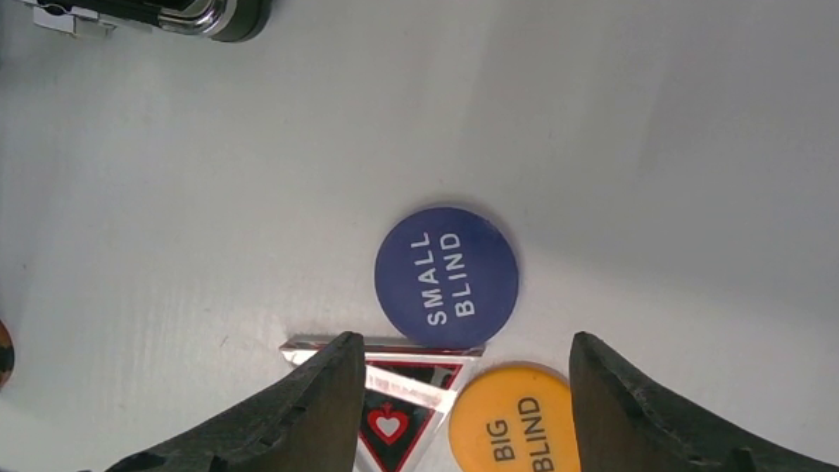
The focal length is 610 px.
How wide is the blue dealer button at pixel 445,271 where the fingers would close on it?
=> 0.048 m
